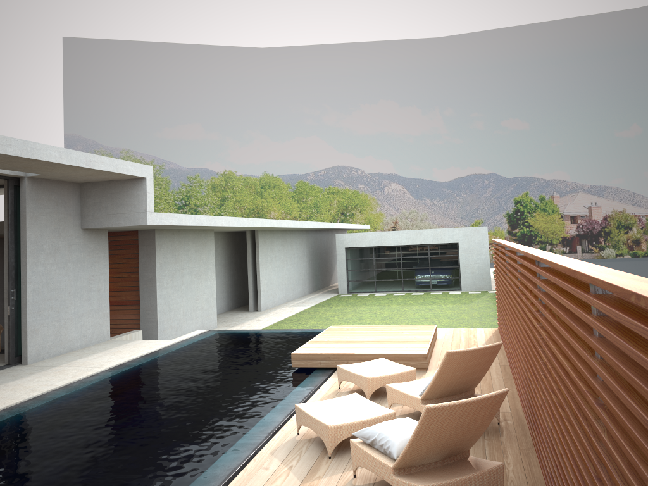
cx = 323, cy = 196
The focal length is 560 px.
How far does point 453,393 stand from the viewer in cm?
571

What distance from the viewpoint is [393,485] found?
156 inches

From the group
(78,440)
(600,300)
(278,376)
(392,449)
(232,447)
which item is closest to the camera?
(600,300)

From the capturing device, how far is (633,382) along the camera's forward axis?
5.36ft

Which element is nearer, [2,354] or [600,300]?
[600,300]

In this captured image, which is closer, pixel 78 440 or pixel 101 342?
pixel 78 440

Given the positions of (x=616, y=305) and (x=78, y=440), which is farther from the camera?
(x=78, y=440)

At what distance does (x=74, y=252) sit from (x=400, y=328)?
21.2ft

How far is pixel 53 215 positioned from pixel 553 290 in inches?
381

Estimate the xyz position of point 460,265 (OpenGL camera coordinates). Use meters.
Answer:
(5.98, -3.05, -24.54)

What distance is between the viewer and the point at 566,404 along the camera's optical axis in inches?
120

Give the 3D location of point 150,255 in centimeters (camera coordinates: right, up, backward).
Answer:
(-428, -146, -1382)

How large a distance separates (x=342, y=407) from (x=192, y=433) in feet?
5.26

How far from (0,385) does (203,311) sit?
7.89 metres

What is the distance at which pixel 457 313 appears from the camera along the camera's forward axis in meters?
17.6

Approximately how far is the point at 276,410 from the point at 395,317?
37.5ft

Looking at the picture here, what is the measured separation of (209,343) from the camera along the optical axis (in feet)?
35.6

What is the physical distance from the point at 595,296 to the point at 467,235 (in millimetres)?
23009

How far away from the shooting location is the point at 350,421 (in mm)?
5025

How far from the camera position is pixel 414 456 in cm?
390

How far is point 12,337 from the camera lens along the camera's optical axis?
31.5ft

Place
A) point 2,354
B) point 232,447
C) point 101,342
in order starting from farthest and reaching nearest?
1. point 101,342
2. point 2,354
3. point 232,447

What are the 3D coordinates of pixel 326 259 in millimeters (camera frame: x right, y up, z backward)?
(154, -3438, -30179)
